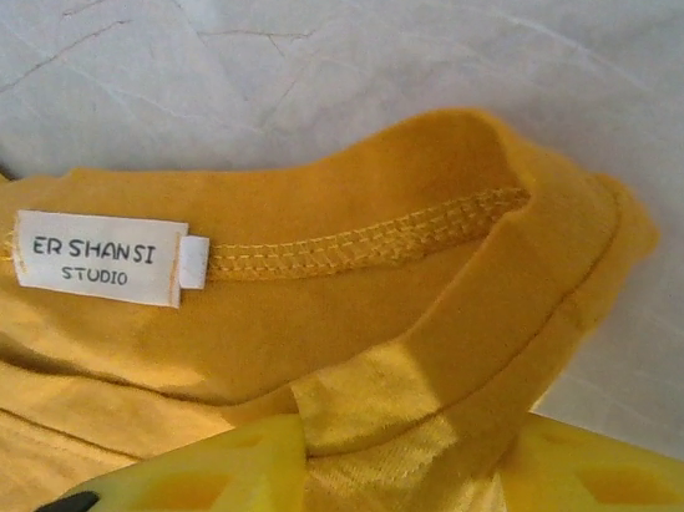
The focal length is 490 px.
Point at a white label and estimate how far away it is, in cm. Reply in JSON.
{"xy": [100, 257], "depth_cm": 9.9}
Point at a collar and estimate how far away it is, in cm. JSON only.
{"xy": [411, 234], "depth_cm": 8.8}
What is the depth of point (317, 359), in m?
0.095
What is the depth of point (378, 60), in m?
0.090
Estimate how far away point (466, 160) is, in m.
0.084
